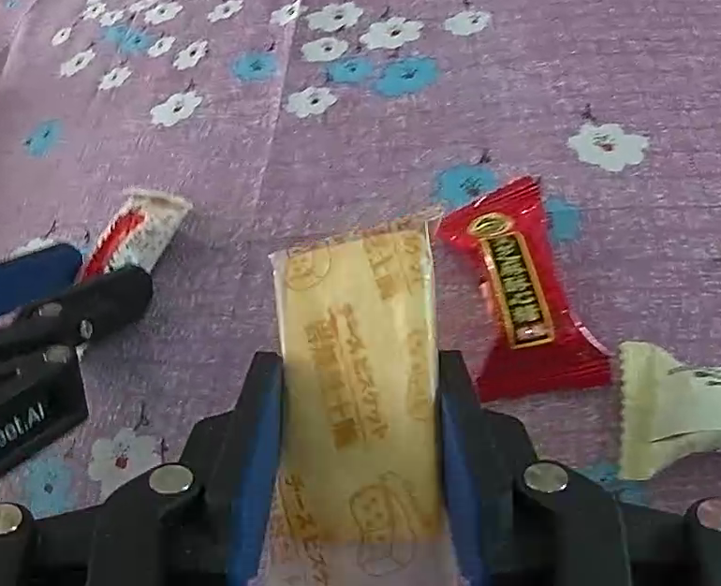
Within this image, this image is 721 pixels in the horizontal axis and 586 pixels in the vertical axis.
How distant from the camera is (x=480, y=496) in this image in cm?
7.9

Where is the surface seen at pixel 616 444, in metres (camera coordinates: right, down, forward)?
(0.065, 0.040, 0.134)

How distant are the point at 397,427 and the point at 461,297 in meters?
0.063

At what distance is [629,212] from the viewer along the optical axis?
0.167 m

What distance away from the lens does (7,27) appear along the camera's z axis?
0.370 metres

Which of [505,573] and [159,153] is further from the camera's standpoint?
[159,153]

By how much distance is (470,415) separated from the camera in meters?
0.099

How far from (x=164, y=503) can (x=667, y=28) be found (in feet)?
0.821

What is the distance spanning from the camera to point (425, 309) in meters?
0.123

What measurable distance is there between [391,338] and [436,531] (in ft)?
0.137

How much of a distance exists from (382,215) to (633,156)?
0.292ft

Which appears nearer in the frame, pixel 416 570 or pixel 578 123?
pixel 416 570

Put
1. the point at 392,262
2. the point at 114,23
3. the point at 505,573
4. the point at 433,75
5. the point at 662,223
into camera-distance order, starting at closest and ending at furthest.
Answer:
1. the point at 505,573
2. the point at 392,262
3. the point at 662,223
4. the point at 433,75
5. the point at 114,23

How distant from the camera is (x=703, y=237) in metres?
0.156

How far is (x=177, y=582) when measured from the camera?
0.067 meters

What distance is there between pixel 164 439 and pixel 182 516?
96mm

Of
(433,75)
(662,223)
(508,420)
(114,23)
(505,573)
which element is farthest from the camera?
(114,23)

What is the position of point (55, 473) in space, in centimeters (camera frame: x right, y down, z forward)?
(-9.9, 6.2, 16.4)

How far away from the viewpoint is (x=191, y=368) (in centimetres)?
17.5

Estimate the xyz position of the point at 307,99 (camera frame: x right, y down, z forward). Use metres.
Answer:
(-0.022, -0.080, 0.229)

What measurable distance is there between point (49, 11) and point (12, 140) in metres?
0.165

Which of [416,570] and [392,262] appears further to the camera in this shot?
[392,262]

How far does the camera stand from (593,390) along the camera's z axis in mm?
143
